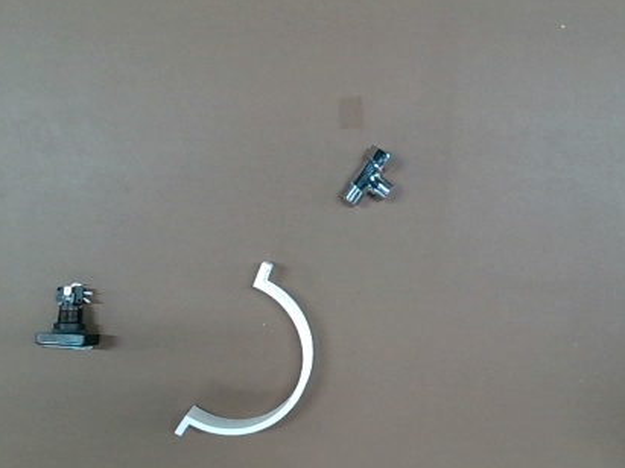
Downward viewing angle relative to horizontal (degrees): 84
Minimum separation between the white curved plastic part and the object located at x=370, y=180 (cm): 9.2
